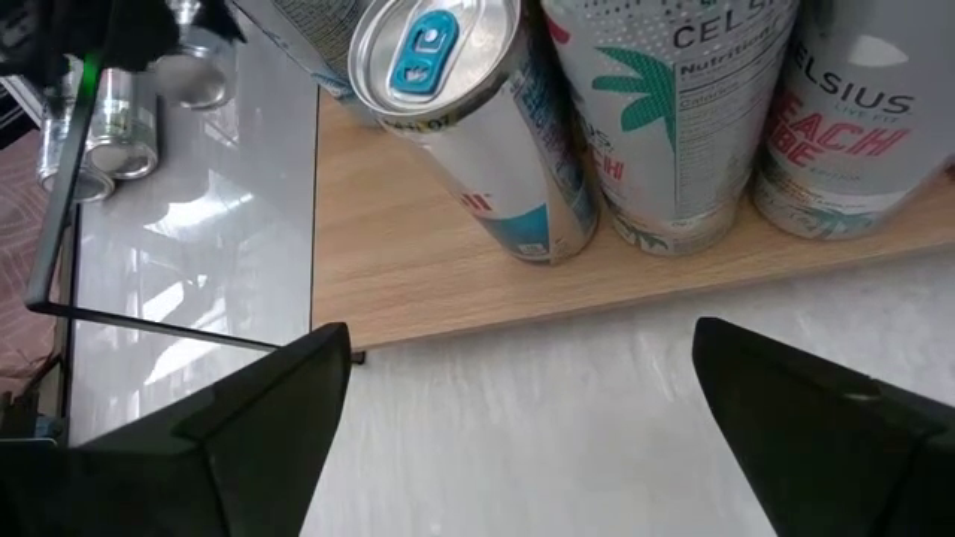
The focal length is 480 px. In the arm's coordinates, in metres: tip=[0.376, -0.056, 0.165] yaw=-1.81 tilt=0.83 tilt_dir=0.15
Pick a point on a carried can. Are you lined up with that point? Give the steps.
Carried can: at (860, 143)
Going straight down, the gripper lands at: (618, 418)
Error right in the image ≈ 0.088 m
Error up in the image ≈ 0.058 m
Image right, in the arm's axes = (cos(yaw), sin(yaw)) = (cos(-1.81), sin(-1.81)) = (-0.237, -0.972)
Image up, in the arm's axes = (-sin(yaw), cos(yaw)) = (0.972, -0.237)
Move = error right × image right + error up × image up = 0.088 × (-0.237, -0.972) + 0.058 × (0.972, -0.237) = (0.036, -0.099) m
Target = tip + move = (0.376, -0.056) + (0.036, -0.099) = (0.412, -0.155) m
Length of the move = √(0.036² + (-0.099)²) = 0.105 m
Lined up (within 0.02 m)? 0.105 ≥ 0.02, so no
